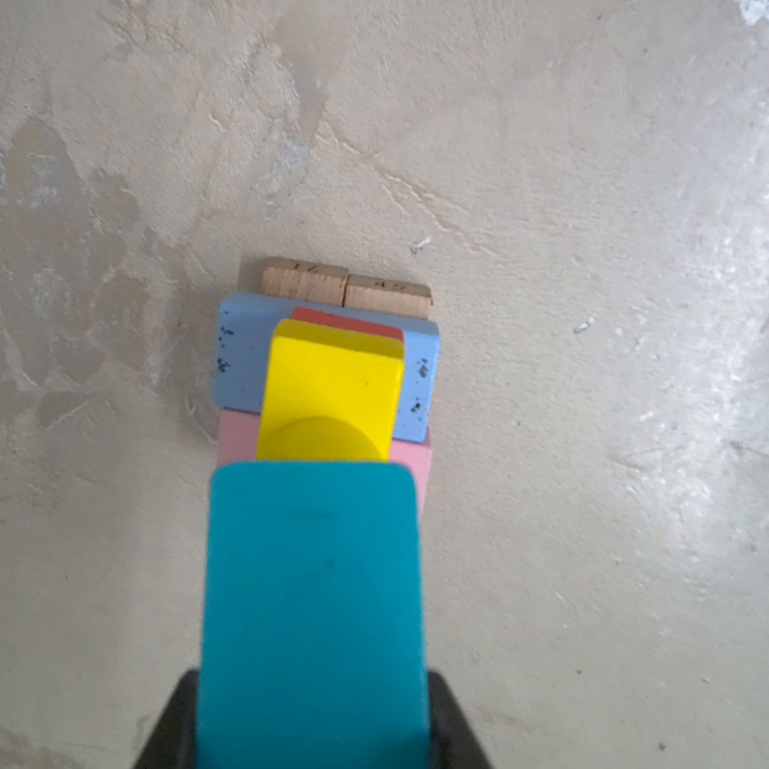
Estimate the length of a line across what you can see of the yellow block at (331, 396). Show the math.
True size: about 2.9 cm
Opposite edges: (267, 388), (398, 405)
Apparent size = sqrt((398 - 267)^2 + (405 - 388)^2) = 132 px
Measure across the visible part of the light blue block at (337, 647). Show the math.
True size: about 3.0 cm
Opposite edges: (201, 646), (424, 649)
Apparent size = sqrt((424 - 201)^2 + (649 - 646)^2) = 223 px
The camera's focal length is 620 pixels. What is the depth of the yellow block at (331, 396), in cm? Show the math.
Distance from the camera = focal length * true size / apparent size = 620 * 2.9 / 132 = 13.6 cm
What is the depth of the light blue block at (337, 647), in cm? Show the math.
Distance from the camera = focal length * true size / apparent size = 620 * 3.0 / 223 = 8.3 cm
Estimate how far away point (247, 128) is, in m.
0.19
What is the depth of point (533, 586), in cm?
20.6
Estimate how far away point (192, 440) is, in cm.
21.3
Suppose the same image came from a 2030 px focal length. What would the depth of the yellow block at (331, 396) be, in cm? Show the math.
Distance from the camera = focal length * true size / apparent size = 2030 * 2.9 / 132 = 44.6 cm
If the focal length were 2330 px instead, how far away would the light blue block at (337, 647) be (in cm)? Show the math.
Distance from the camera = focal length * true size / apparent size = 2330 * 3.0 / 223 = 31.3 cm
